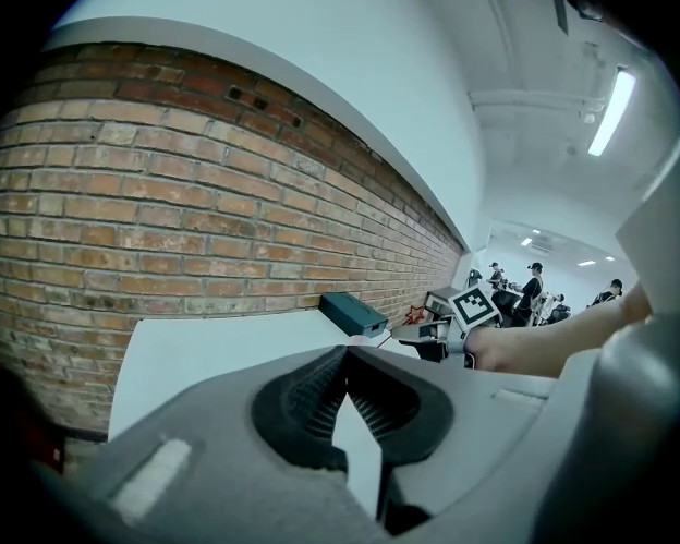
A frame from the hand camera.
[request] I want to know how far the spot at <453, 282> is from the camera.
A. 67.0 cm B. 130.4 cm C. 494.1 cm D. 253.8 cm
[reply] D.
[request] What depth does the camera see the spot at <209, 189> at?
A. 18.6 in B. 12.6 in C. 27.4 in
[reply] B.
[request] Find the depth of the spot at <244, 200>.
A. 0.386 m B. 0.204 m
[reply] A.
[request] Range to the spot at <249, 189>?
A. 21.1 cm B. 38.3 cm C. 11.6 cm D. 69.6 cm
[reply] B.
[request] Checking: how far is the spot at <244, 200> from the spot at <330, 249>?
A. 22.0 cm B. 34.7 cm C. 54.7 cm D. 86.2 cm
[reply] B.
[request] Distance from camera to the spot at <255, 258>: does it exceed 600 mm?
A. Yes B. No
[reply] B.
